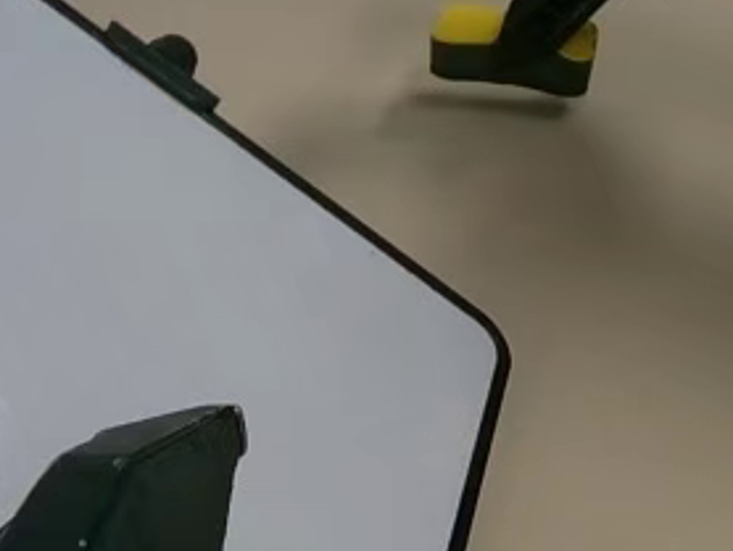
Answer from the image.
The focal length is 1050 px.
### Determine whether the spot at (278,167) is positioned at a distance of less than 100 mm from the camera. (Y/N)
N

### distance from camera to the spot at (539,386)?
294 mm

### the depth at the spot at (489,515)?
255 mm

### Of the spot at (388,117) and the spot at (594,499), which lies nearer to the camera?
The spot at (594,499)

### What's the range from the camera to the spot at (299,251)?
273 mm

### Please compute the straight-line distance between the spot at (489,515) and the spot at (594,499).
28 mm

### Give me the range from the camera to the spot at (483,259).
350 mm

